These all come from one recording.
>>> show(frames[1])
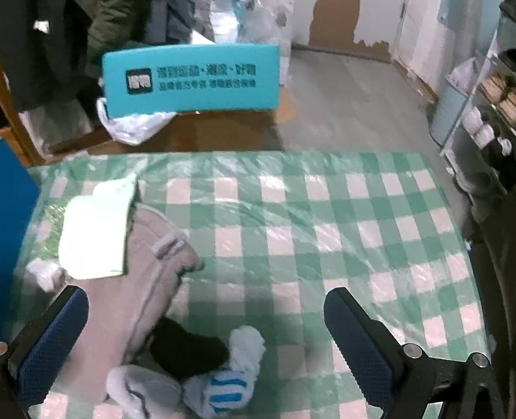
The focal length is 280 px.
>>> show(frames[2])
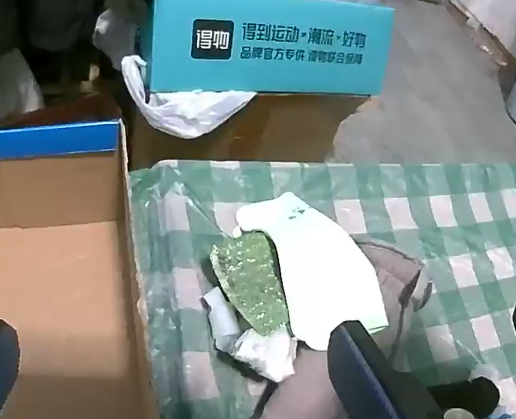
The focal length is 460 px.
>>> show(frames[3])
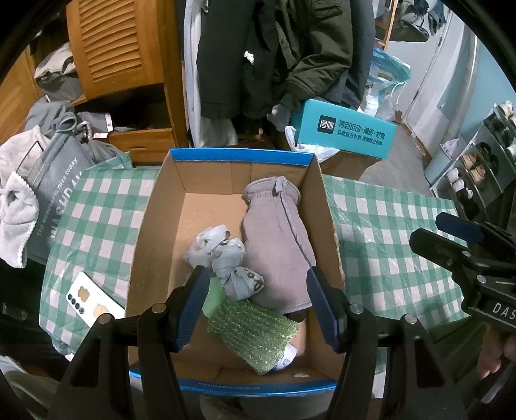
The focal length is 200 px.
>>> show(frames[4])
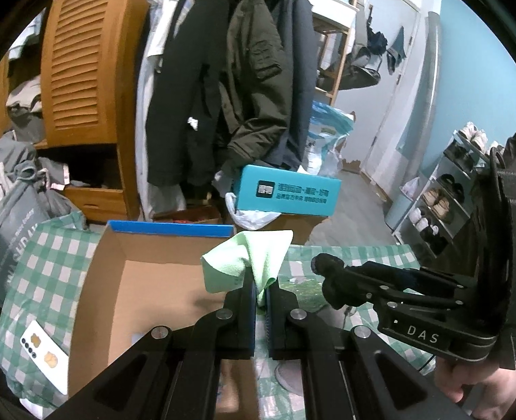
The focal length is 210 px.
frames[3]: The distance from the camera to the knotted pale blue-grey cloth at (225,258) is 9.1 inches.
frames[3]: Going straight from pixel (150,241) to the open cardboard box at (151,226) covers 0.8 inches.
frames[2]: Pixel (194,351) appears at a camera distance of 12.4 inches.
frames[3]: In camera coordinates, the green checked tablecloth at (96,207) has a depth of 13.0 inches.
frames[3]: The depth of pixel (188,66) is 17.8 inches.
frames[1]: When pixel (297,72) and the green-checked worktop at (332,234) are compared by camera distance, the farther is pixel (297,72).
